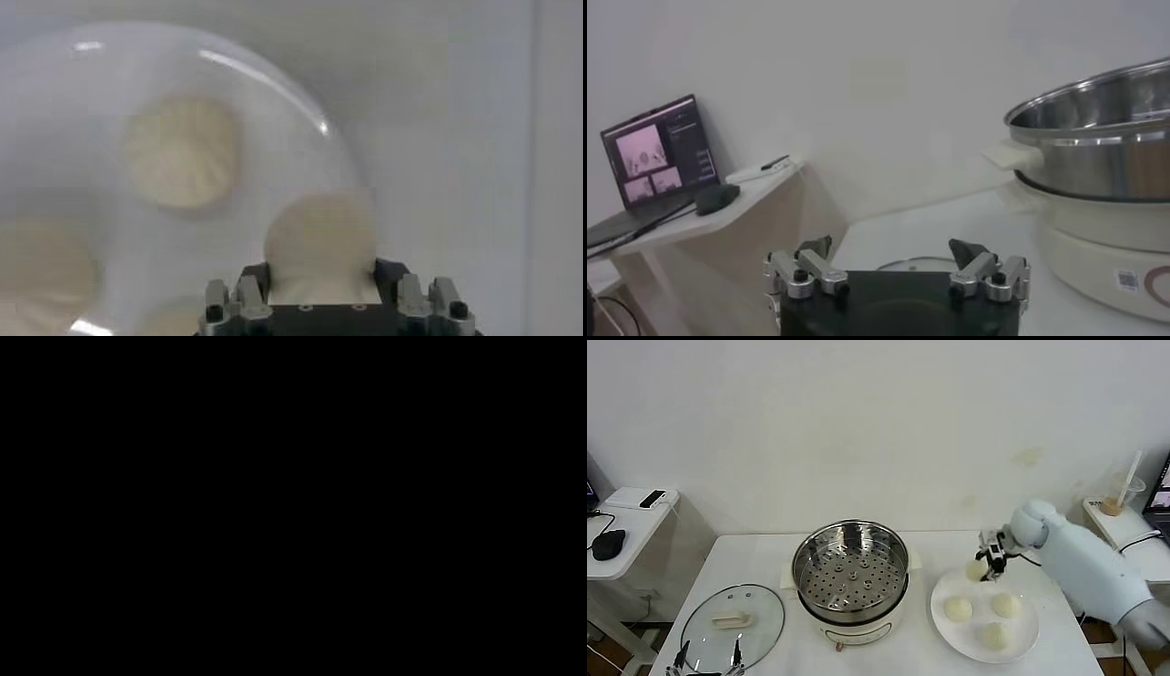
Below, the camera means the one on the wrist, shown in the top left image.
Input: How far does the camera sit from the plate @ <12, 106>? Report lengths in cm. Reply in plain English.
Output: The camera sees the plate @ <12, 106> at a depth of 24.1 cm.
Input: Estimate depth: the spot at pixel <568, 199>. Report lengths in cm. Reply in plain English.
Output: The camera is separated from the spot at pixel <568, 199> by 37.5 cm.
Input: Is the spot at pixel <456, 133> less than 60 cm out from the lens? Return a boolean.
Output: True
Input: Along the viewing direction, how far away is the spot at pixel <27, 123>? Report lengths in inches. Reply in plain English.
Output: Looking through the camera, the spot at pixel <27, 123> is about 9.7 in away.
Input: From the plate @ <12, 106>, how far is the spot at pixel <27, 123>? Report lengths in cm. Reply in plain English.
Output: The distance separating the plate @ <12, 106> and the spot at pixel <27, 123> is roughly 1.3 cm.
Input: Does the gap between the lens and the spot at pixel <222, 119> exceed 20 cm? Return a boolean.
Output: True
